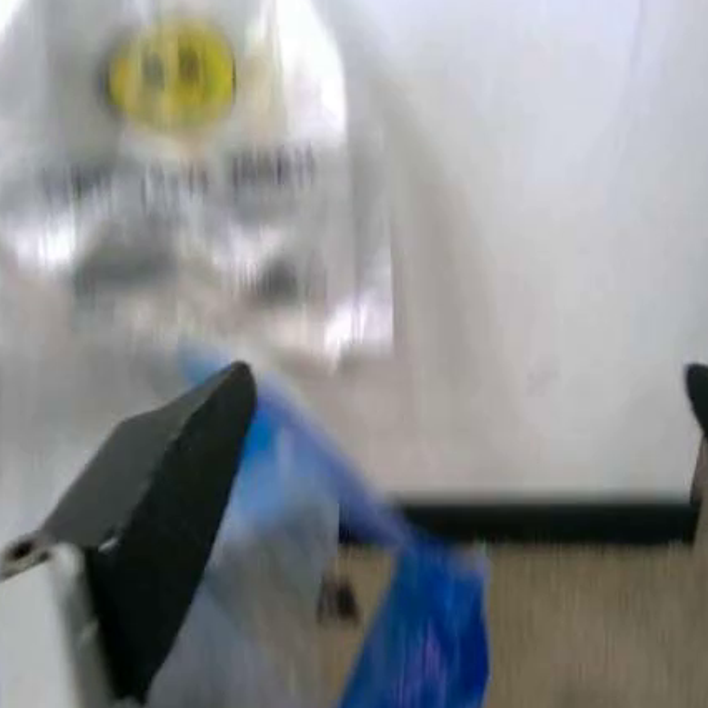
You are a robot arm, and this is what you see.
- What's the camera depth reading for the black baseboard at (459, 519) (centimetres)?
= 56.9
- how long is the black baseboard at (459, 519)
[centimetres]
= 31.0
